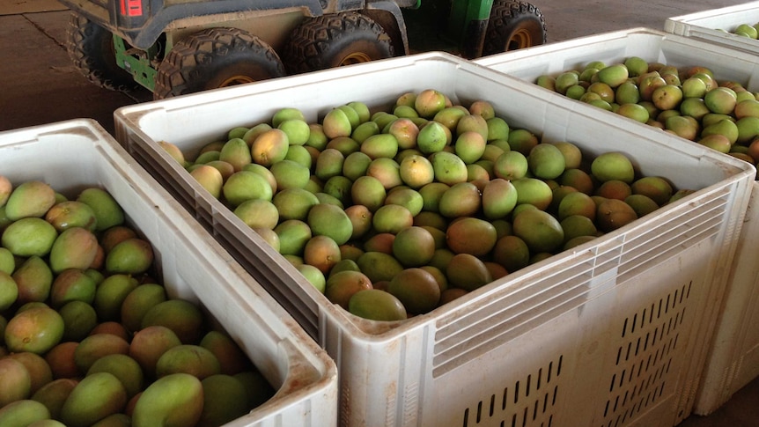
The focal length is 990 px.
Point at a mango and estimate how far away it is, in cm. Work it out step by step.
Position in the image: (177, 319)
Opposite edges: (148, 310), (202, 326)
Apparent span = √((202 − 148)² + (326 − 310)²) = 56 px
Real span ≈ 11.0 cm
Distance from the camera = focal length × real span / apparent span = 990 × 11.0 / 56 = 194.5 cm
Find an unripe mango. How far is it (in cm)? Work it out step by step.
Position in the image: (73, 250)
Opposite edges: (50, 265), (95, 236)
Apparent span = √((95 − 50)² + (265 − 236)²) = 54 px
Real span ≈ 11.3 cm
Distance from the camera = focal length × real span / apparent span = 990 × 11.3 / 54 = 207.2 cm
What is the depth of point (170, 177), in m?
2.174
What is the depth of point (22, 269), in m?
2.058
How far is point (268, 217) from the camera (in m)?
2.201
